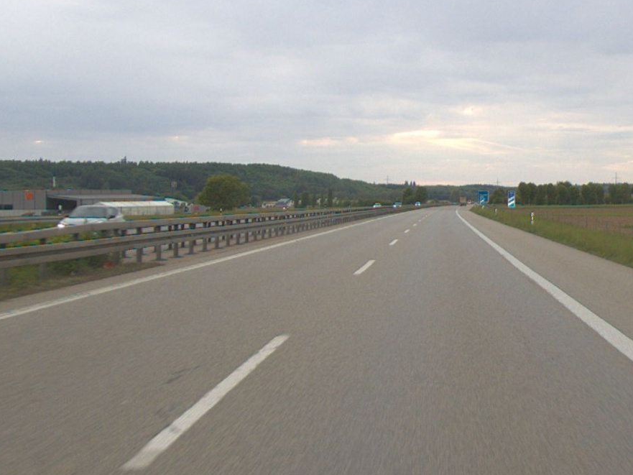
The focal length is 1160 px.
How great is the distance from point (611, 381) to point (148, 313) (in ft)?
25.9

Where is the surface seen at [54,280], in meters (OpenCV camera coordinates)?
(-4.79, 0.75, 22.24)

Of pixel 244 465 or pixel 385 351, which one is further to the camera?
pixel 385 351

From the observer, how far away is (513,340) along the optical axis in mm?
12917

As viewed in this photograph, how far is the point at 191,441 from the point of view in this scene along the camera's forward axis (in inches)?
300

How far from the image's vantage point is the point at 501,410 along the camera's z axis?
858 cm

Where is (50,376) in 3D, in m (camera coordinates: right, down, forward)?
(-2.30, 1.15, 10.57)

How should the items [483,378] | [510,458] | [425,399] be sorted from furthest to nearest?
1. [483,378]
2. [425,399]
3. [510,458]

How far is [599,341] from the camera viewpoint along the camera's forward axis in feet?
42.2

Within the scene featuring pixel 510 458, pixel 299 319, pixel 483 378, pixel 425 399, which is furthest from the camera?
pixel 299 319

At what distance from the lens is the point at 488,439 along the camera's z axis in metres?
7.60

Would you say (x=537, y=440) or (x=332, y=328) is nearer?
(x=537, y=440)

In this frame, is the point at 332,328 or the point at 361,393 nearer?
the point at 361,393

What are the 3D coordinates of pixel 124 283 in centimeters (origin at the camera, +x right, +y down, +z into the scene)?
(-349, 79, 2201)

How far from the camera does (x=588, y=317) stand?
15.3m

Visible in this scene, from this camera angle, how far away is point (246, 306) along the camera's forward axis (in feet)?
56.2

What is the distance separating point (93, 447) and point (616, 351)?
6428mm

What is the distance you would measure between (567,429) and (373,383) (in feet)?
8.19

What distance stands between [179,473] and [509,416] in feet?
8.88

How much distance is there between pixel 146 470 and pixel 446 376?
405cm

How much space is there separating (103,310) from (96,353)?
486 cm

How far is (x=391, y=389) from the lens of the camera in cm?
968

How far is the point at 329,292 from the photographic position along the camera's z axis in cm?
1985
